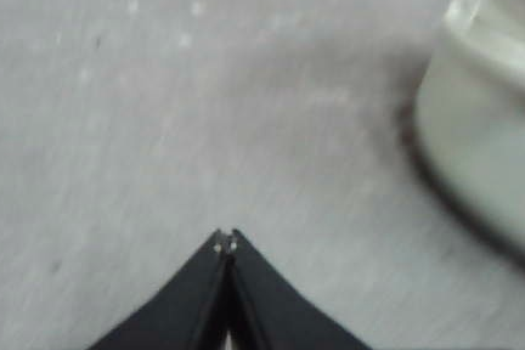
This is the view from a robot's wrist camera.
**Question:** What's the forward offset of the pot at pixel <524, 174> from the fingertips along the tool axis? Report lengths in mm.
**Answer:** 147 millimetres.

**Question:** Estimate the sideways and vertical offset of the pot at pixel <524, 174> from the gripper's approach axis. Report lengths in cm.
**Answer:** Right by 15 centimetres, then down by 5 centimetres.

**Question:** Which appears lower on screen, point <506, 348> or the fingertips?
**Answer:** Point <506, 348>.

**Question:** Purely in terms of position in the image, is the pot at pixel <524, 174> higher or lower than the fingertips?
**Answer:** Higher.

